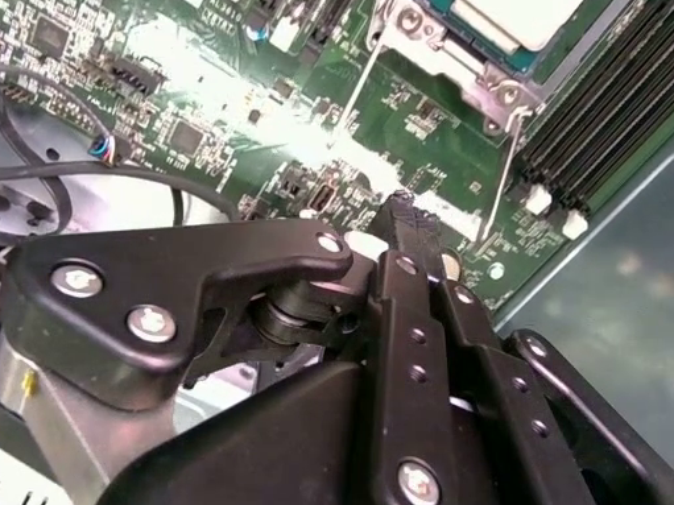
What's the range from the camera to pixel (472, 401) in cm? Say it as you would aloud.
nine centimetres
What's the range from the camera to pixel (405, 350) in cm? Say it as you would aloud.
nine centimetres
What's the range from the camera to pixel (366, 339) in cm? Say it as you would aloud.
ten centimetres
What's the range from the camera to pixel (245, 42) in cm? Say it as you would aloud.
twenty centimetres
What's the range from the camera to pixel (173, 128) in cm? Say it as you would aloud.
twenty-two centimetres
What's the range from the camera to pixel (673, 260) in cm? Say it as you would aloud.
twenty centimetres
